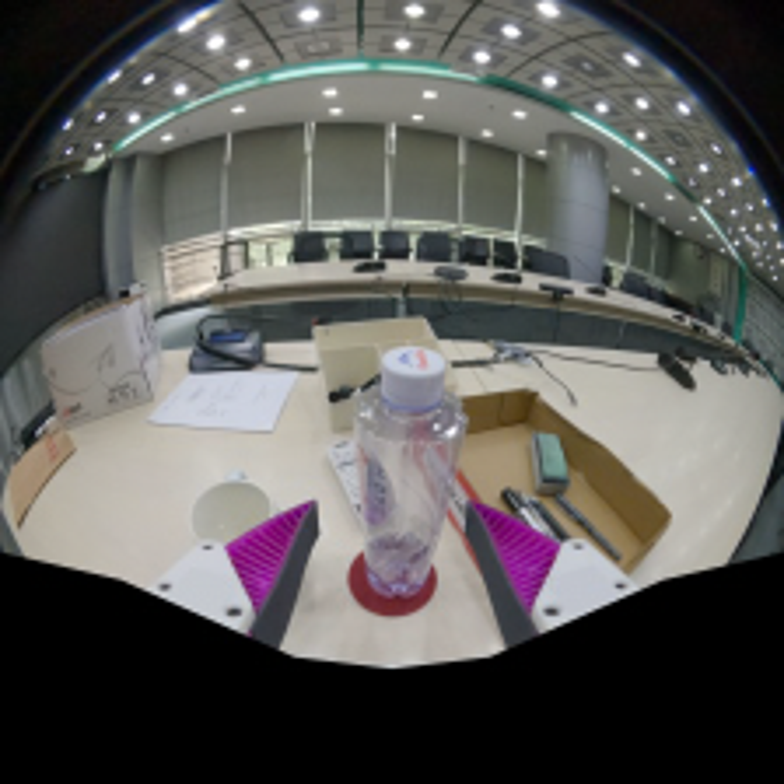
### Is the white cap @ (411,376) narrow enough for a 10 millimeters grip? Return a boolean.
False

### Is the cardboard box @ (495,446) to the right of the white cup or to the left of it, in the image?
right

### With respect to the white cap @ (411,376), is the white cup on the right or the left as seen in the photo?
left

### Would getting the cardboard box @ (495,446) to the white cap @ (411,376) involve moving it closer to the camera or farther from the camera?
closer

### vertically in the picture, does the white cup go down or up to reach the white cap @ (411,376)?
up

### For the white cap @ (411,376) to reach the white cup, which depth direction relative to the camera is needed: farther or closer?
farther

